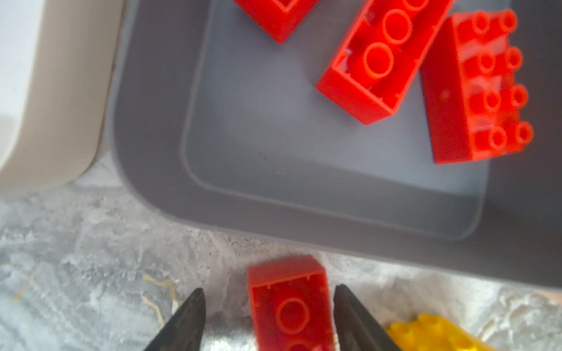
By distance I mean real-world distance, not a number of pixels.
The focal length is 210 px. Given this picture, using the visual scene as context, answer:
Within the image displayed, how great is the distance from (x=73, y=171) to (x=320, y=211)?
10.9 centimetres

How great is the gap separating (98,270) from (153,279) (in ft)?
0.077

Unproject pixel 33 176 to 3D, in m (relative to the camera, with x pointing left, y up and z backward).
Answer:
(0.078, 0.000, -0.061)

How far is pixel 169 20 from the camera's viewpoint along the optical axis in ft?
0.240

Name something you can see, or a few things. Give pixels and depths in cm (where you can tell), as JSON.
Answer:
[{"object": "red bricks", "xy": [383, 56], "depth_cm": 9.1}, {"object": "rounded yellow brick", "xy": [438, 338], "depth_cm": 9.9}, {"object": "red brick", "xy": [288, 309]}]

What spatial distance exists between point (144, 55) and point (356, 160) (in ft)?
0.324

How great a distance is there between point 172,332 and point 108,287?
0.159 feet

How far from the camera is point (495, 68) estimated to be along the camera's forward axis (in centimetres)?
10.4

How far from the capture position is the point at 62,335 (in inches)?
3.32

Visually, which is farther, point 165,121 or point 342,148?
point 342,148

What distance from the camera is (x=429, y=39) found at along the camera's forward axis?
9.3cm

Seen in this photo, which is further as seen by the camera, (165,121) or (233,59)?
(233,59)

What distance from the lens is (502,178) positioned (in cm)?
12.1

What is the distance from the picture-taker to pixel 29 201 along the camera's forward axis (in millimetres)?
84

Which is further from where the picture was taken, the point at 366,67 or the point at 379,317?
the point at 379,317

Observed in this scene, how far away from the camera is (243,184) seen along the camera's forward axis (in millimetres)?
99

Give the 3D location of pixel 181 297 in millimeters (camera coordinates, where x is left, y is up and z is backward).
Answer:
(47, -54, -94)

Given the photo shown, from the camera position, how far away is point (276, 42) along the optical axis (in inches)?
4.16
